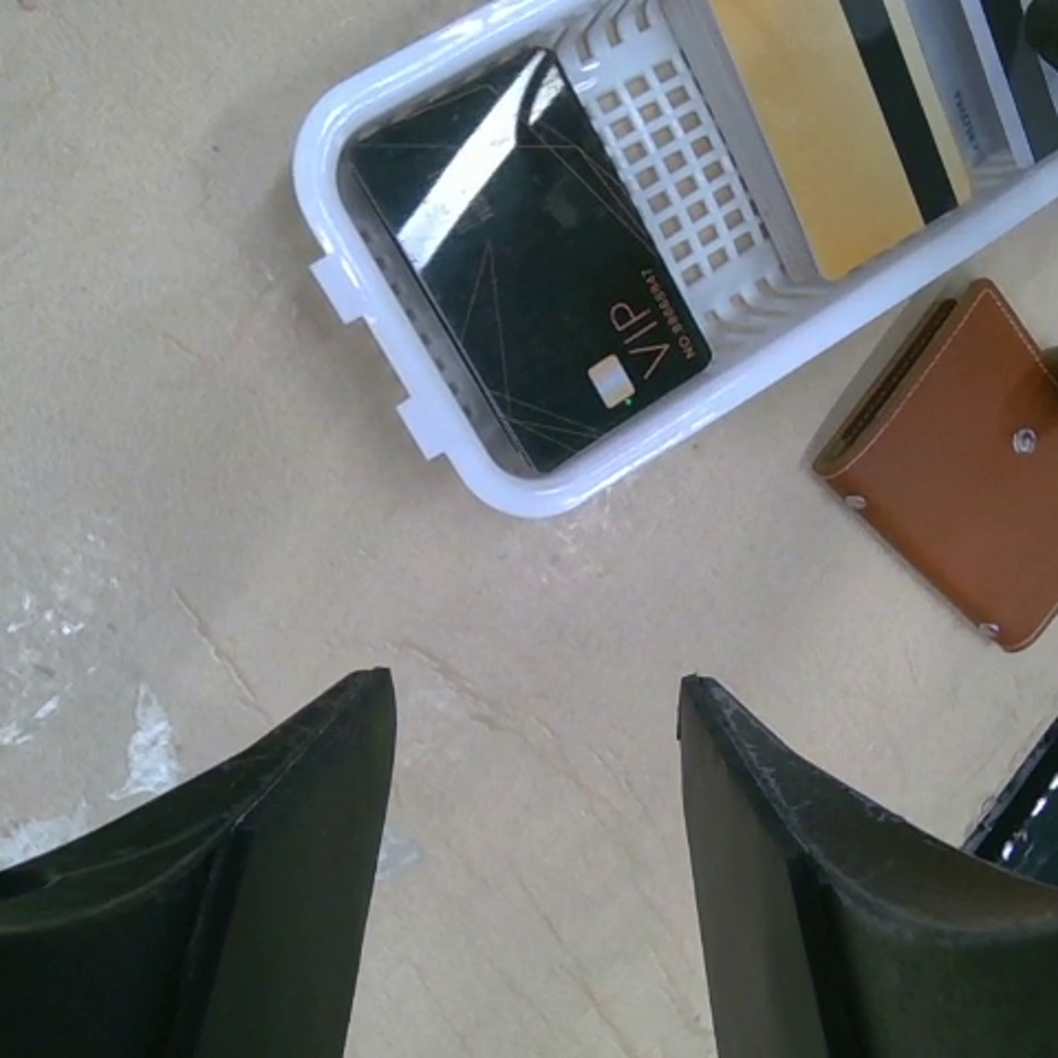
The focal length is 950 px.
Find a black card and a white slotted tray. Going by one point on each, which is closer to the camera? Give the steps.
Black card: at (488, 175), depth ≈ 21.6 cm
White slotted tray: at (772, 320), depth ≈ 26.0 cm
Depths: 21.6 < 26.0
Closer: black card
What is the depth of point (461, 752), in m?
0.275
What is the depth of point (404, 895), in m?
0.276
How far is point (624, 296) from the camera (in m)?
0.230
